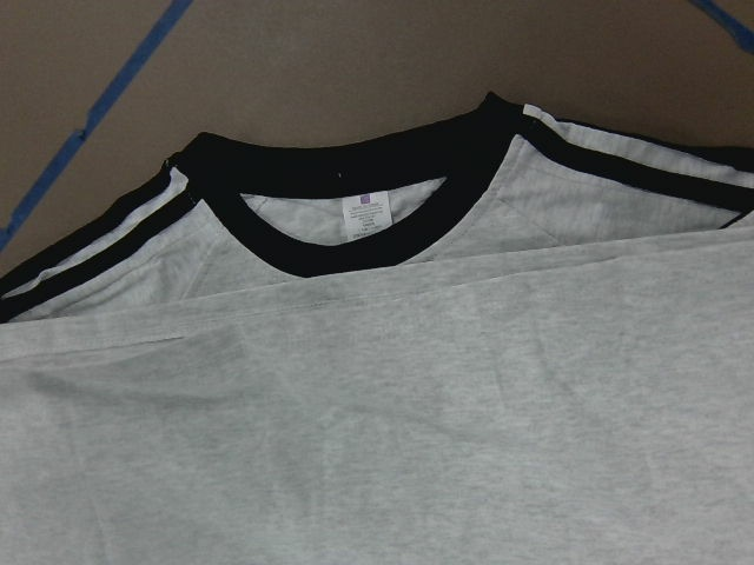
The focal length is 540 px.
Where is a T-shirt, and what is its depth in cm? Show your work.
Position in the image: (501, 177)
Edges: (79, 231), (699, 148)
Apparent size = √((699 − 79)² + (231 − 148)²) = 626 px
True size ≈ 34.3 cm
Depth = focal length × true size ÷ apparent size = 540 × 34.3 ÷ 626 = 29.6 cm
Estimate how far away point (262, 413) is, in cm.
30.0
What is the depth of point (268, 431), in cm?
30.0
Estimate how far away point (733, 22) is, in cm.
27.2
